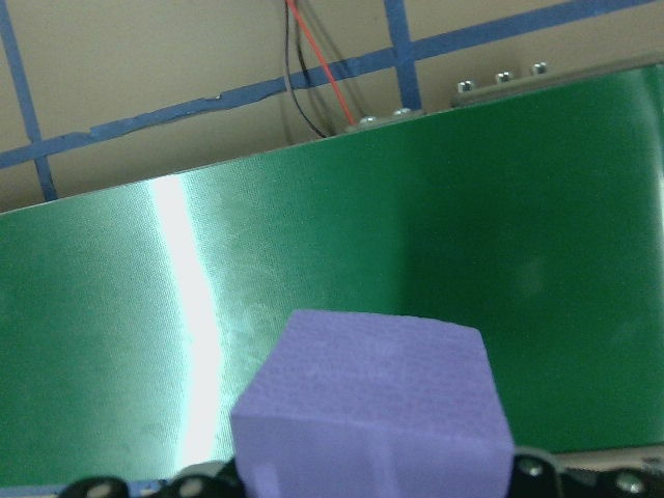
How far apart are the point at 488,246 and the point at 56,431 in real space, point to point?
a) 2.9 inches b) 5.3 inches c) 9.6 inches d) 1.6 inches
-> c) 9.6 inches
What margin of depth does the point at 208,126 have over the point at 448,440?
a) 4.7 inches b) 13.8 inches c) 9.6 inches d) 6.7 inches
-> d) 6.7 inches
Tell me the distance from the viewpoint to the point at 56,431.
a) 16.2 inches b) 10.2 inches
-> b) 10.2 inches
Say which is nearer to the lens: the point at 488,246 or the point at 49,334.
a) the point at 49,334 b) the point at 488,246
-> b) the point at 488,246
